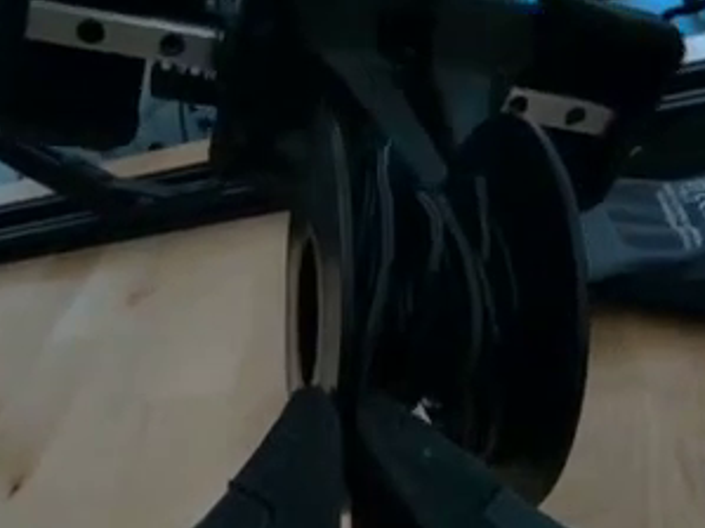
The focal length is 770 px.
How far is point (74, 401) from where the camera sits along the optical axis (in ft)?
1.223

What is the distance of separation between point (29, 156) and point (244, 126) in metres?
0.373

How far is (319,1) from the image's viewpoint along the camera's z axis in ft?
0.595

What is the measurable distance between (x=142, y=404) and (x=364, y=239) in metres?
0.242

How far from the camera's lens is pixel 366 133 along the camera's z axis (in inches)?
6.50

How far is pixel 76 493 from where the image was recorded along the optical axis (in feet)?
1.028

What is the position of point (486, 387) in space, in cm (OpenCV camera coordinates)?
(2.6, 2.5, 15.7)

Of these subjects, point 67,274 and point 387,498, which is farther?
point 67,274

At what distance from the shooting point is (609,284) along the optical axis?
338 millimetres

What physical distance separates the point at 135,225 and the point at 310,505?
482mm

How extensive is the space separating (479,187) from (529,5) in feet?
0.261

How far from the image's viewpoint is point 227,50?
190 mm

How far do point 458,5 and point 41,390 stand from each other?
0.299 meters

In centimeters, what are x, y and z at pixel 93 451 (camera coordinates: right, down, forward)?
(-11.8, 8.5, 33.5)

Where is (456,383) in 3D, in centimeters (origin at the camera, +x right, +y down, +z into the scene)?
(2.0, 2.4, 15.5)

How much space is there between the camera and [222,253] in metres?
0.478

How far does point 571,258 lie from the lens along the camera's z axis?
0.513 ft

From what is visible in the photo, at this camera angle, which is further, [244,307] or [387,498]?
[244,307]

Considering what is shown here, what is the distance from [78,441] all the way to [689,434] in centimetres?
25.4

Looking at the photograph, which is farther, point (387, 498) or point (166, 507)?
point (166, 507)

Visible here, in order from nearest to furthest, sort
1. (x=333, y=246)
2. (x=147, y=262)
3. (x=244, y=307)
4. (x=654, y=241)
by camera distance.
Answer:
(x=333, y=246), (x=654, y=241), (x=244, y=307), (x=147, y=262)

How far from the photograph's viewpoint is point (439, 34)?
0.197 m

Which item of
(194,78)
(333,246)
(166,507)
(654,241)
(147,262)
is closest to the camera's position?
(333,246)
